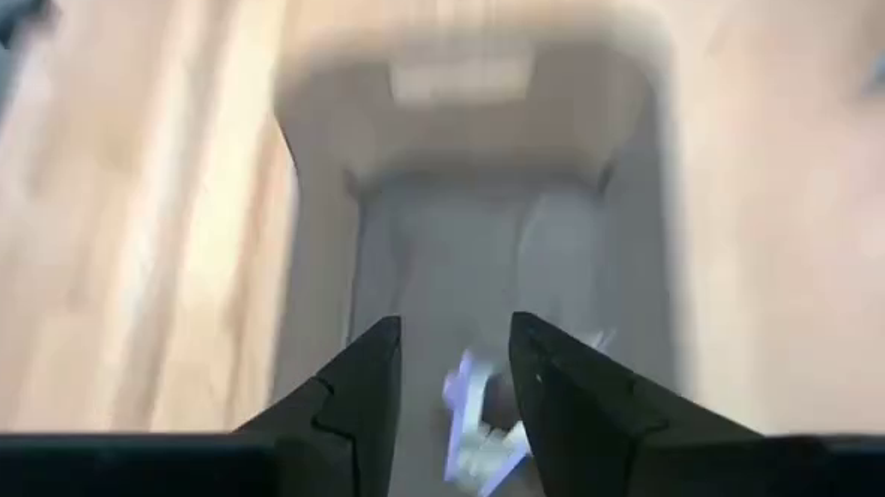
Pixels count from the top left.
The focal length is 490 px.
Question: In which direction and by how much should the end effector translate sideways to align with the small silvery metal stapler remover at 476,427, in cm? Just the number. Use signs: + is left.
Answer: -1.8

Question: How much approach distance remains between the fingertips and the small silvery metal stapler remover at 476,427, in cm? Just the number.
Answer: 6.8

Question: Using the camera on my hand, how far up or down is the small silvery metal stapler remover at 476,427 from where I point, in cm? Just the number. Positive means up.
Answer: -8.5

